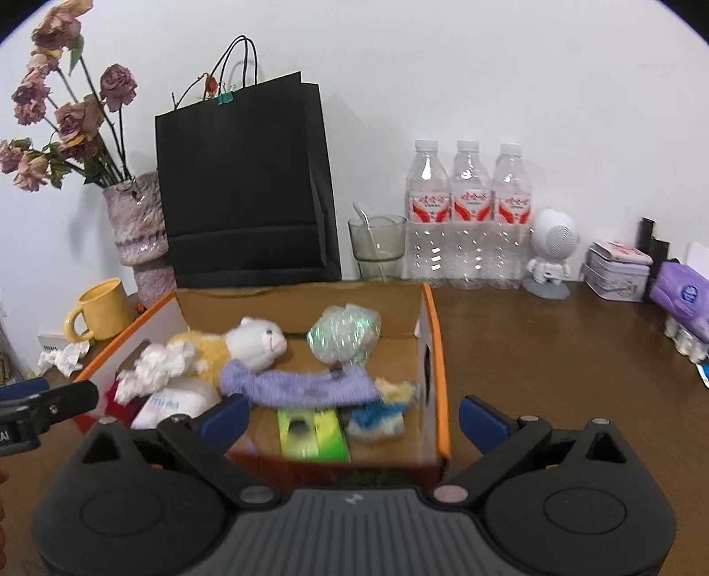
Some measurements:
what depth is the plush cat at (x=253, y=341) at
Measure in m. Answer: The depth is 0.324 m.
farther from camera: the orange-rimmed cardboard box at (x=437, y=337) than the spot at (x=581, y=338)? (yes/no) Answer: No.
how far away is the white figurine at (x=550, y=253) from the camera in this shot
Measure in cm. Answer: I'd say 43.2 cm.
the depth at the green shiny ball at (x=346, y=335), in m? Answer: The green shiny ball at (x=346, y=335) sits about 0.321 m away.
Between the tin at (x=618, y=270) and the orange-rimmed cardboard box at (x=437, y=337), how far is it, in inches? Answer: It's about 15.7 in.
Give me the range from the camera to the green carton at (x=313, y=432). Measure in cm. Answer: 24.4 cm from the camera.
